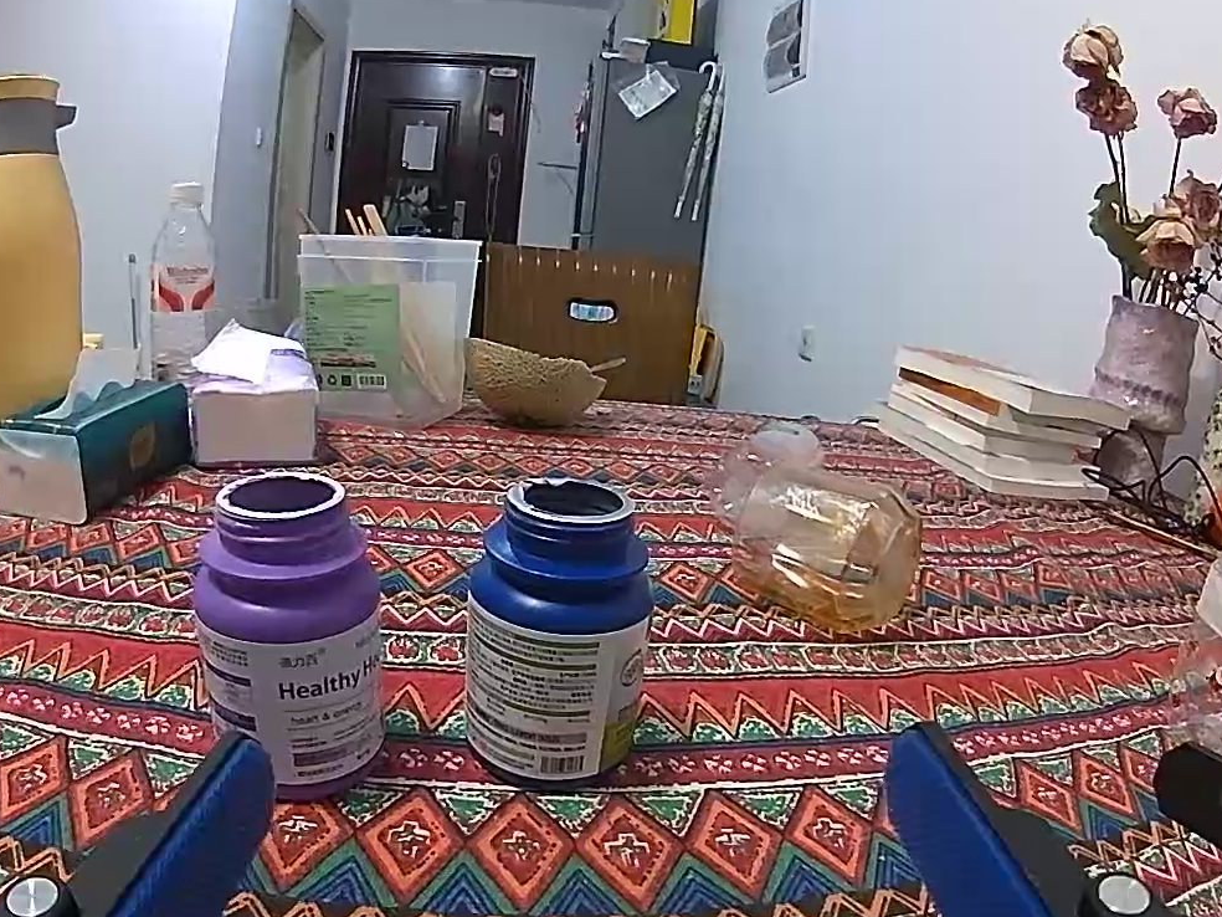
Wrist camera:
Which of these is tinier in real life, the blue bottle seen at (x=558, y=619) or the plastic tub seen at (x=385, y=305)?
The blue bottle

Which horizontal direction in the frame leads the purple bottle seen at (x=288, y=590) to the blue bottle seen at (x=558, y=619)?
Right

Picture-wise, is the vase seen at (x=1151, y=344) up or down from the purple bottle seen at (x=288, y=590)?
Up

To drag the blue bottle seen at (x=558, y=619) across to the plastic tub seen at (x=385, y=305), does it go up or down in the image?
Up

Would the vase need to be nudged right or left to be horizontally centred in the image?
Left

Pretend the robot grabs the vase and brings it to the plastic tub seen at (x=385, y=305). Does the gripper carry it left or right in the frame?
Left

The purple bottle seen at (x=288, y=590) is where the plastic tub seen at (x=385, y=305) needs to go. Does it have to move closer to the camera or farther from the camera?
Closer

